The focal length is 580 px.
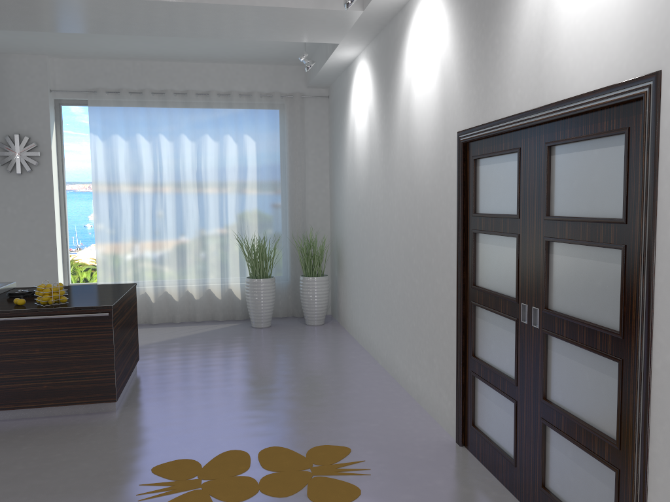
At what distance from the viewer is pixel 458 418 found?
3837 millimetres

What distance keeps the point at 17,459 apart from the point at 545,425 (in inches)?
127

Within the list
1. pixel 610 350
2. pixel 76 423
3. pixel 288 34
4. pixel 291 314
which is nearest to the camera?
pixel 610 350

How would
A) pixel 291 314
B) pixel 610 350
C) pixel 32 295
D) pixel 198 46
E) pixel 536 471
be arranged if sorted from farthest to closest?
1. pixel 291 314
2. pixel 198 46
3. pixel 32 295
4. pixel 536 471
5. pixel 610 350

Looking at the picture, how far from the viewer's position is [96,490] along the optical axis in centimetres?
330

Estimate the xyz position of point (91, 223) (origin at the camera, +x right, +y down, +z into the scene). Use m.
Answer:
(-3.26, -0.36, 7.78)

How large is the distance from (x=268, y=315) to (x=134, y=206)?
2282 millimetres

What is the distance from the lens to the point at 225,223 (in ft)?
26.0

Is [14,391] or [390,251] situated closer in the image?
[14,391]

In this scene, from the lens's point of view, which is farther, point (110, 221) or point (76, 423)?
point (110, 221)

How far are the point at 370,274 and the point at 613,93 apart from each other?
13.1ft

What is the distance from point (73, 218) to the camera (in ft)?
25.4

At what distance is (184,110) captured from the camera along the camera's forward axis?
7.72 metres

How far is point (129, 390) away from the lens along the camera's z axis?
5075 mm

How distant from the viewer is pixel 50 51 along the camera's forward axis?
708 cm

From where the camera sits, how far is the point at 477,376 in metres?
3.58

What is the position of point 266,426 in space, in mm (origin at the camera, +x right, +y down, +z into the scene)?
(-497, 1277, 4217)

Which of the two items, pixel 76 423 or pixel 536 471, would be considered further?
pixel 76 423

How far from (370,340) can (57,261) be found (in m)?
4.24

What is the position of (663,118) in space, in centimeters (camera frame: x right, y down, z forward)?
(113, -46, 201)

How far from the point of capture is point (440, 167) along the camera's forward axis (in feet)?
13.3

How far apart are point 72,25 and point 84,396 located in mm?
3191

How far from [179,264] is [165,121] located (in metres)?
1.90
